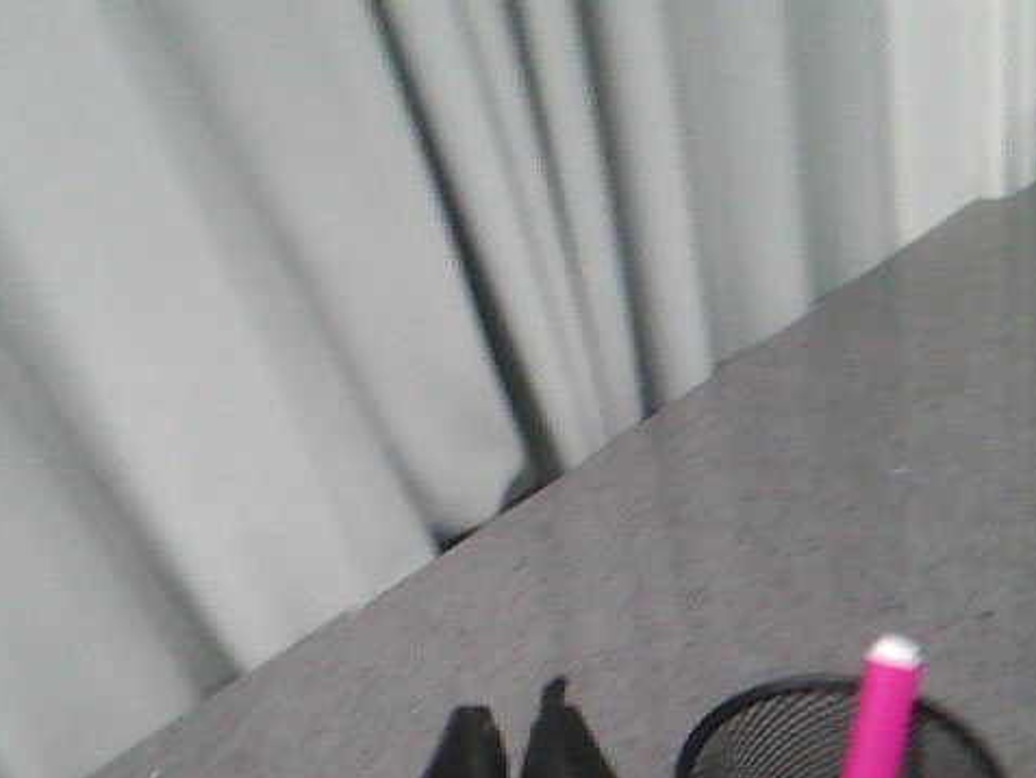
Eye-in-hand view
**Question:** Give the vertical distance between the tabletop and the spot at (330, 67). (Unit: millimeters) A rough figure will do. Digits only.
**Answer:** 255

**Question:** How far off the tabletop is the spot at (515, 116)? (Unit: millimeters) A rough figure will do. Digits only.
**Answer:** 209

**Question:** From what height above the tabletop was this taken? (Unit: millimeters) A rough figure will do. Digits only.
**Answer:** 338

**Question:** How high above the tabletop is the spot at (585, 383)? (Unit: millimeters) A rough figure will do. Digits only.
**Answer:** 42

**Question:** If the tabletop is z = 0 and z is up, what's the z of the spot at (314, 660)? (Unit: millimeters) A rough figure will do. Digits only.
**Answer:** 0

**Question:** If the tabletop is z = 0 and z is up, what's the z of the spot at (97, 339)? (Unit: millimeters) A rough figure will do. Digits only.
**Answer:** 190

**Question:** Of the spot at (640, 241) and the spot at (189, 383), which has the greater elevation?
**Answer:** spot at (189, 383)

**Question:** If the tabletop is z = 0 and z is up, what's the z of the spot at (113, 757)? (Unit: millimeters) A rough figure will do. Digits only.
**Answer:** 0

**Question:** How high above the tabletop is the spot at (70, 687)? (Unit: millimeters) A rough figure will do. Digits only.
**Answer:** 52

